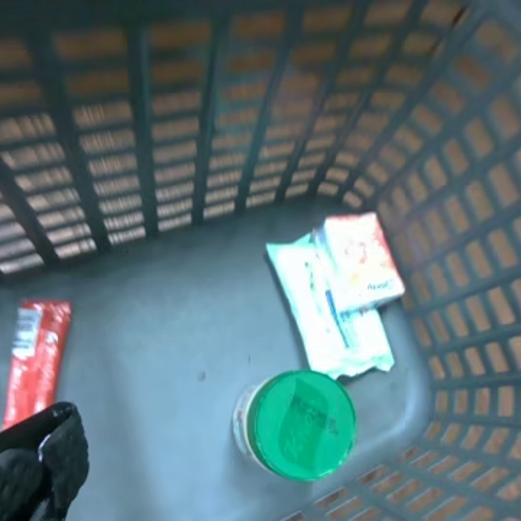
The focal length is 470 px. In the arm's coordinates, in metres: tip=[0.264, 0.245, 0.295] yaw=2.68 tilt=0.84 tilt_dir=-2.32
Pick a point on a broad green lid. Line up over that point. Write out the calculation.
Broad green lid: at (301, 410)
Going straight down, the gripper lands at: (197, 426)
Error right in the picture ≈ 0.053 m
Error up in the picture ≈ 0.010 m
Picture right, in the arm's axes = (cos(yaw), sin(yaw)) = (cos(2.68), sin(2.68)) = (-0.895, 0.445)
Picture up, in the arm's axes = (-sin(yaw), cos(yaw)) = (-0.445, -0.895)
Move = error right × picture right + error up × picture up = 0.053 × (-0.895, 0.445) + 0.010 × (-0.445, -0.895) = (-0.052, 0.015) m
New position = tip + move = (0.264, 0.245) + (-0.052, 0.015) = (0.212, 0.260) m
Distance to move = √((-0.052)² + 0.015²) = 0.054 m
Lined up before moving (within 0.02 m)? 0.054 ≥ 0.02, so no
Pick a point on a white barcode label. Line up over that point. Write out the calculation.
White barcode label: at (28, 316)
Going straight down, the gripper lands at: (197, 426)
Error right in the picture ≈ -0.124 m
Error up in the picture ≈ 0.071 m
Picture right, in the arm's axes = (cos(yaw), sin(yaw)) = (cos(2.68), sin(2.68)) = (-0.895, 0.445)
Picture up, in the arm's axes = (-sin(yaw), cos(yaw)) = (-0.445, -0.895)
Move = error right × picture right + error up × picture up = -0.124 × (-0.895, 0.445) + 0.071 × (-0.445, -0.895) = (0.079, -0.119) m
New position = tip + move = (0.264, 0.245) + (0.079, -0.119) = (0.343, 0.126) m
Distance to move = √(0.079² + (-0.119)²) = 0.143 m
Lined up before moving (within 0.02 m)? 0.143 ≥ 0.02, so no
